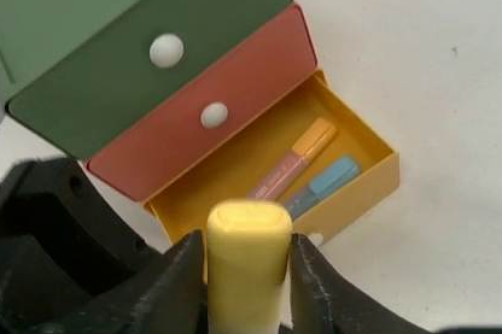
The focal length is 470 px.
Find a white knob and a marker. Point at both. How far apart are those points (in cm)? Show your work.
White knob: at (167, 48), depth ≈ 28.3 cm
Marker: at (247, 232), depth ≈ 12.8 cm
Difference in the image plane ≈ 11.2 cm
Depth difference = 28.3 - 12.8 = 15.5 cm
Distance = sqrt(difference in the image plane^2 + depth difference^2) = sqrt(11.2^2 + 15.5^2) = 19.1 cm
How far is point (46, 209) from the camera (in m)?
0.139
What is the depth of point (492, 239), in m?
0.360
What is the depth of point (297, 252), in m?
0.126
